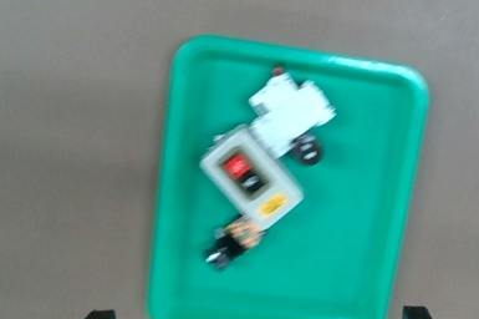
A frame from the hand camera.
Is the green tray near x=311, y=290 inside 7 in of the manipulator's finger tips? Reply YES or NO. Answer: NO
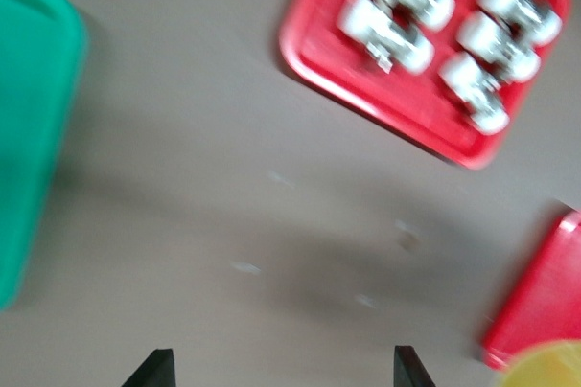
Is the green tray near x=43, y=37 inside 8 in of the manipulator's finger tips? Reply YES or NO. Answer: NO
